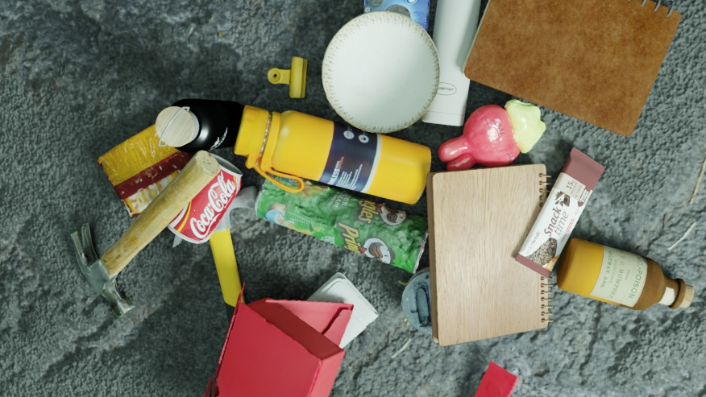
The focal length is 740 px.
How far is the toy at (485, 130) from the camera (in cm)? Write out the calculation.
Edges: (438, 149), (546, 126)
Actual span across the line of sight ≈ 13.6 cm
Span in pixels = √((546 - 438)² + (149 - 126)²) = 110 px
Distance from the camera = focal length · actual span / span in pixels = 740 · 13.6 / 110 = 91.5 cm
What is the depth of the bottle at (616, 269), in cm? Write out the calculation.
Edges: (559, 261), (692, 299)
Actual span across the line of sight ≈ 17.1 cm
Span in pixels = √((692 - 559)² + (299 - 261)²) = 138 px
Distance from the camera = focal length · actual span / span in pixels = 740 · 17.1 / 138 = 91.7 cm
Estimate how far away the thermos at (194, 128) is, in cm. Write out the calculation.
Edges: (155, 123), (239, 128)
Actual span across the line of sight ≈ 9.9 cm
Span in pixels = √((239 - 155)² + (128 - 123)²) = 84 px
Distance from the camera = focal length · actual span / span in pixels = 740 · 9.9 / 84 = 87.2 cm
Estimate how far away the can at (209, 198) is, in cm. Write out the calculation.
Edges: (226, 160), (175, 245)
Actual span across the line of sight ≈ 12.6 cm
Span in pixels = √((226 - 175)² + (245 - 160)²) = 99 px
Distance from the camera = focal length · actual span / span in pixels = 740 · 12.6 / 99 = 94.2 cm
